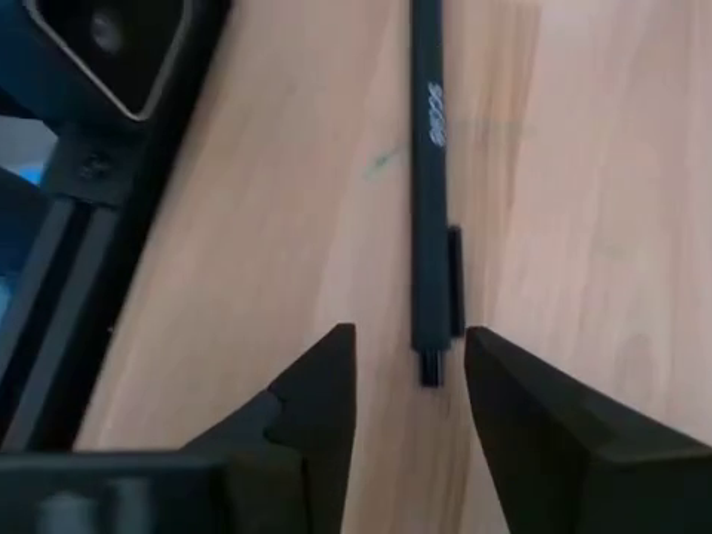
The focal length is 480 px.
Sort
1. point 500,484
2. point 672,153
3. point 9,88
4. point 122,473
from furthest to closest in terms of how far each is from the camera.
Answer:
1. point 672,153
2. point 9,88
3. point 500,484
4. point 122,473

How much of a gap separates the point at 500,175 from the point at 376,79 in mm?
47

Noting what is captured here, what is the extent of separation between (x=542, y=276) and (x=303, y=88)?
0.09m

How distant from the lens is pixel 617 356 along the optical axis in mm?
119

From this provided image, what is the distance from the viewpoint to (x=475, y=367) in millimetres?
105

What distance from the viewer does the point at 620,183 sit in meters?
0.13

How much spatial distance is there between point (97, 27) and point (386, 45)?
0.08 m

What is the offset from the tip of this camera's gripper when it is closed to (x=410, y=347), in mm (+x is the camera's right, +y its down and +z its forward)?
(-1, 2, 14)

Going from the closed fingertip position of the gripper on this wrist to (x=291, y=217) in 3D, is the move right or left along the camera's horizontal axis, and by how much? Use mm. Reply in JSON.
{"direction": "left", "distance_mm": 32}

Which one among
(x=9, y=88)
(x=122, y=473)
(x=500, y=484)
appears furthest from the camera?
(x=9, y=88)

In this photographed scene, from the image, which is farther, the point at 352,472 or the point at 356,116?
the point at 356,116

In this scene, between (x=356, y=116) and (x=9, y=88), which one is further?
(x=356, y=116)

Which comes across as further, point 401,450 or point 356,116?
point 356,116

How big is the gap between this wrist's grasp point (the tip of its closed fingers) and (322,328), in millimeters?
29

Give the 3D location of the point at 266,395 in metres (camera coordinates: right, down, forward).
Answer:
(-0.013, 0.019, 0.072)

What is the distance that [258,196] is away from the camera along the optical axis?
0.448 ft

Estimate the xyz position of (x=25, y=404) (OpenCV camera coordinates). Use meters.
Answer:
(-0.081, 0.034, 0.121)

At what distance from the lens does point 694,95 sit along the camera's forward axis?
0.14 metres

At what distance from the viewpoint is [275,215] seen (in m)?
0.14

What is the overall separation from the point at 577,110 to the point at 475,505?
111mm

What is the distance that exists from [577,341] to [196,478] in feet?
0.36

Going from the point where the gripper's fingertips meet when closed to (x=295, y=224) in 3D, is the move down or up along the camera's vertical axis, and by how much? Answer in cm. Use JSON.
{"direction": "up", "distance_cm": 3.0}

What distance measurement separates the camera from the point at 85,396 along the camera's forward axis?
0.13 meters

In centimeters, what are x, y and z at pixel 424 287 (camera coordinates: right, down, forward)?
(1.8, 0.5, 12.4)

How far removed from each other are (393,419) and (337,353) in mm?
40

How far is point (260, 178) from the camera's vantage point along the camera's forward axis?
13.8cm

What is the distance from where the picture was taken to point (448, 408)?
0.12m
